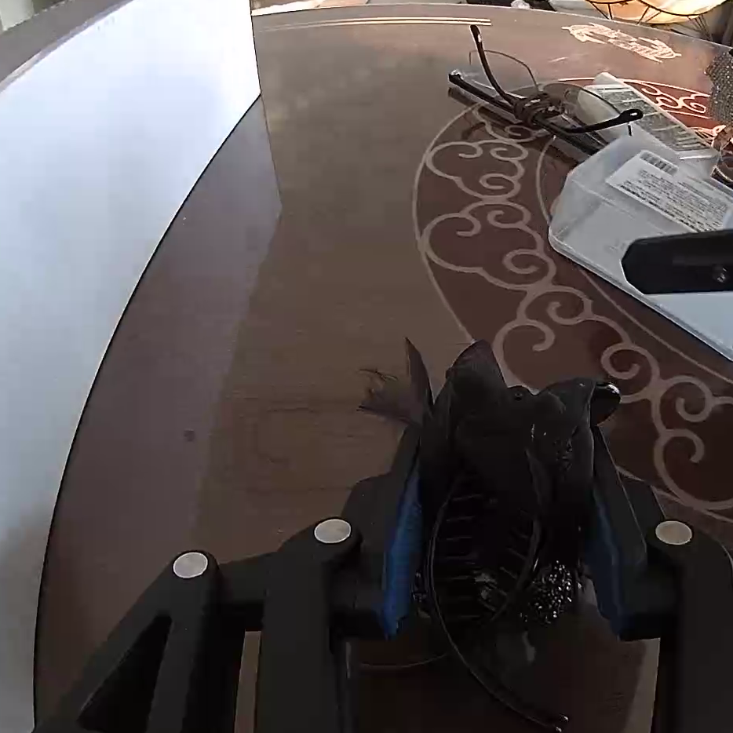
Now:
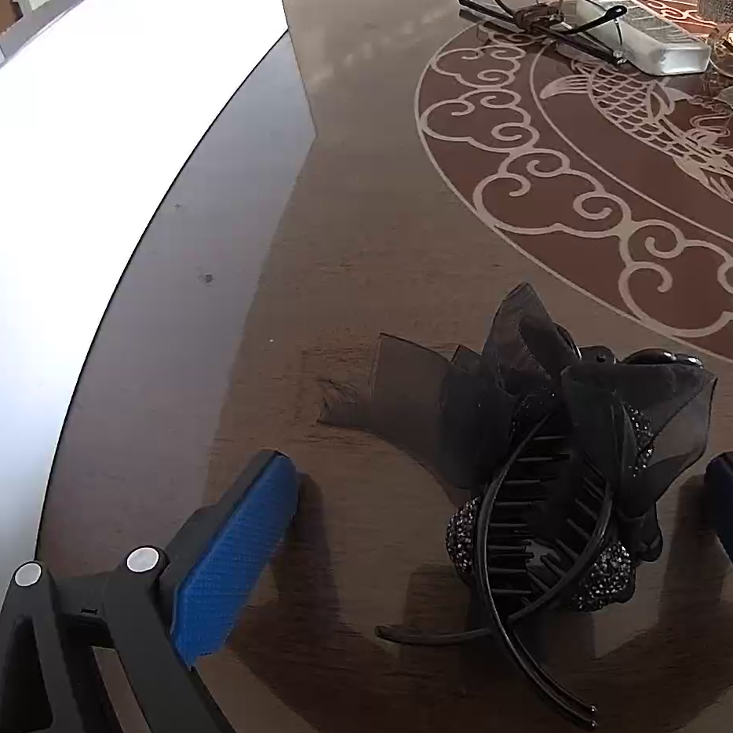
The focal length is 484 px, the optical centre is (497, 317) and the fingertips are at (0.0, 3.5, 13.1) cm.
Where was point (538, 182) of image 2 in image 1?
[562, 332]
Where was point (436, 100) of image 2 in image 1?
[437, 212]
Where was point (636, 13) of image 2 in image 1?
[643, 110]
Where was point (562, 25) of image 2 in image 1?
[563, 119]
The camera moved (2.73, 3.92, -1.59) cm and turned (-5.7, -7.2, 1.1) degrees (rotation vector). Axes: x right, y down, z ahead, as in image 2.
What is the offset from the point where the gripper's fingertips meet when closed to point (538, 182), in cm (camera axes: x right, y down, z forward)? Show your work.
Match in image 1: (562, 332)
Lens distortion: small
With the camera's turn undone = (562, 332) rotated by (5.7, 7.2, -1.1) degrees = (625, 282)
Disparity in y = 282 - 182 = 100 px
Pixels from centre = 282 - 317 = -35 px
Depth = (focal length * move down - pixels from centre * move ahead) / disparity = (484 * 3.92 - (-35) * (-1.59)) / 100 = (1897.28 - 55.65) / 100 = 1841.63 / 100 = 18.4 cm
Right of the camera: about 1.6 cm
Down from the camera: about -5.3 cm
From the fingertips = (right, down, depth) - fingertips = (1.6, -5.3, 18.4) - (0.0, 3.5, 13.1) = (1.6, -8.8, 5.3) cm
Between the fingers? no
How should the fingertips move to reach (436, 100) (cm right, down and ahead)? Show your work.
Match in image 1: (437, 212)
Lens distortion: too large to triangulate
Depth by eye: about 21.3 cm
Right of the camera: about -2.9 cm
Down from the camera: about -10.4 cm
From the fingertips = (right, down, depth) - fingertips = (-2.9, -10.4, 21.3) - (0.0, 3.5, 13.1) = (-2.9, -13.9, 8.2) cm
Between the fingers? no
